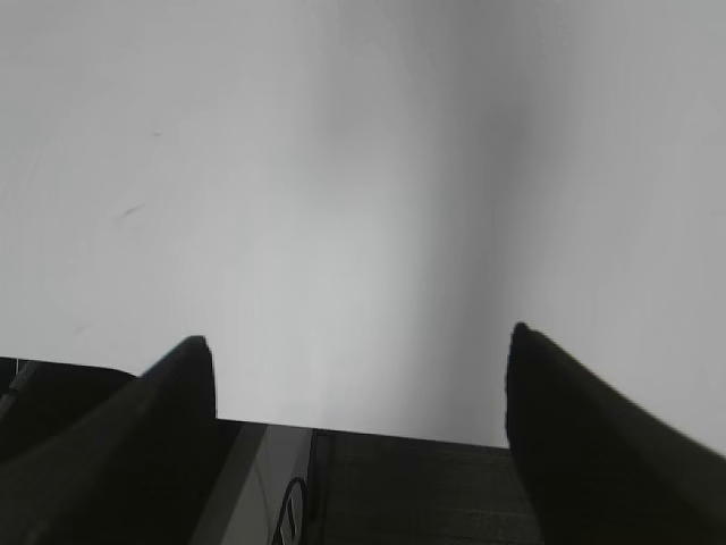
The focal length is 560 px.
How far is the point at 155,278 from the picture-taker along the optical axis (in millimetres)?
321

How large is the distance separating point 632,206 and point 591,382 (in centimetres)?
25.8

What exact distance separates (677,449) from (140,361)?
309mm

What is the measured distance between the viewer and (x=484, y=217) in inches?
12.54

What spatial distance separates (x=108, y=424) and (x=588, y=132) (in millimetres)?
297

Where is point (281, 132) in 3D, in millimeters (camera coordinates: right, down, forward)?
(-47, -67, 311)

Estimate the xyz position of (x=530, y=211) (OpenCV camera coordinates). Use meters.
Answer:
(0.094, -0.023, 0.318)

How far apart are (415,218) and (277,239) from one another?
8.0cm

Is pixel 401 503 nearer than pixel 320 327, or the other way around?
pixel 320 327

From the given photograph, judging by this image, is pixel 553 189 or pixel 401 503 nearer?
pixel 553 189

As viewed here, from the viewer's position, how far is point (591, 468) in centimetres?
8.5

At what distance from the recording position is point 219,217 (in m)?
0.317

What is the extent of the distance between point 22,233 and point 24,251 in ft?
0.034

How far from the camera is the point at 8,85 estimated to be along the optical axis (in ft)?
1.005

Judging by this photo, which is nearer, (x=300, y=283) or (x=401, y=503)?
(x=300, y=283)

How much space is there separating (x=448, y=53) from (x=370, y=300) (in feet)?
0.474

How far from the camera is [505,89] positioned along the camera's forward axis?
30.9 centimetres

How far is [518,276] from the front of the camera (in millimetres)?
323

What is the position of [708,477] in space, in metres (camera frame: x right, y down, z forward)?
(0.042, 0.027, 0.068)

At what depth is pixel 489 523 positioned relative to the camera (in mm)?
1124

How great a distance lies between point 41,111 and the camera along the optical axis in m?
0.308
